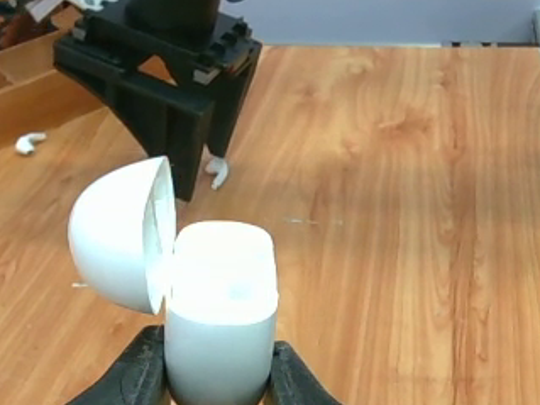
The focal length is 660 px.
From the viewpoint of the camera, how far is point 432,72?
0.632 m

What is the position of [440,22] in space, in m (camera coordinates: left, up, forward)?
(-0.185, 0.194, 0.759)

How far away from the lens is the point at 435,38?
30.28 inches

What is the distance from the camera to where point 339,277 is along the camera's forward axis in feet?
1.354

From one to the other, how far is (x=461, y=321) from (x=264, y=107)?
292 mm

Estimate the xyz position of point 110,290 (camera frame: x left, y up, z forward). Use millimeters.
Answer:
(27, -15, 110)

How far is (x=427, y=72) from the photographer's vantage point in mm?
633

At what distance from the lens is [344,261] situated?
0.423m

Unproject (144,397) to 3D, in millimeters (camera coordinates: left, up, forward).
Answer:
(19, -30, 99)

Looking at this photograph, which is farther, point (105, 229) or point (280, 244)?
point (280, 244)

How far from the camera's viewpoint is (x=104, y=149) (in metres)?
0.560

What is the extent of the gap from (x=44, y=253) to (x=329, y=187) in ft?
0.685

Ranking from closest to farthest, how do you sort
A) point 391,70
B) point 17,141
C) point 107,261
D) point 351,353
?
1. point 107,261
2. point 351,353
3. point 17,141
4. point 391,70

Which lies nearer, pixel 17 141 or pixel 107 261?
pixel 107 261

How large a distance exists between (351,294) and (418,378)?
72 mm

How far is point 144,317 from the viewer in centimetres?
39.3

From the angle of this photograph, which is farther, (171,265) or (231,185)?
(231,185)

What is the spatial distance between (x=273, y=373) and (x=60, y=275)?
1.131 feet

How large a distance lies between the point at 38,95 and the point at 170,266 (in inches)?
19.81

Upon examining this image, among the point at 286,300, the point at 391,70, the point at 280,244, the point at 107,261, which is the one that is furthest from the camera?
the point at 391,70

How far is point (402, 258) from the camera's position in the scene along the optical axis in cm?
42.3

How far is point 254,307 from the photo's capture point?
0.112 m

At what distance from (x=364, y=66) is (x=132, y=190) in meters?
0.559
